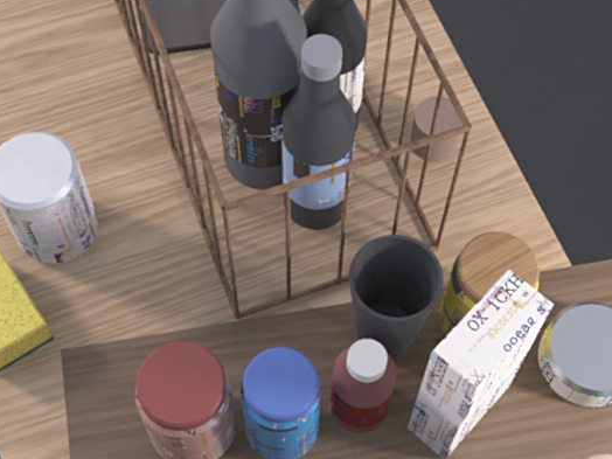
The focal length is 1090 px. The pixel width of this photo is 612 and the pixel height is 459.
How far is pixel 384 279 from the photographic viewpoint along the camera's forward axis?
3.027 feet

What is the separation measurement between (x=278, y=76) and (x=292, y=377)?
0.24m

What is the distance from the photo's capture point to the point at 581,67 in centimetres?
219.6

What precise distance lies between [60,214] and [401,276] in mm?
288

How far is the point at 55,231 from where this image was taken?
36.34 inches

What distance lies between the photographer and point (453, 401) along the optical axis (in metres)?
0.79

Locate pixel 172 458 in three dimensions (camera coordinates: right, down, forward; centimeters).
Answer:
(-10.7, 18.4, 87.4)

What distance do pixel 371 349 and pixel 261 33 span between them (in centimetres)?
25.3

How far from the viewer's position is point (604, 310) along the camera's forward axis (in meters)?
0.92

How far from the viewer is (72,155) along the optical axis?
2.964ft

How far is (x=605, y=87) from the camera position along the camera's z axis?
2.17 meters

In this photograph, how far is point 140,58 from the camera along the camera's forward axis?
3.427 feet

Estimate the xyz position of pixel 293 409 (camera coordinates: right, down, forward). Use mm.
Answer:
(-9, 131, 796)

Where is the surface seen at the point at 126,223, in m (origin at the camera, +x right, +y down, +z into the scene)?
(-0.163, -0.005, 0.997)

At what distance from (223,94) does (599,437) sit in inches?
16.68

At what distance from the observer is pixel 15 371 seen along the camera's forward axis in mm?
932
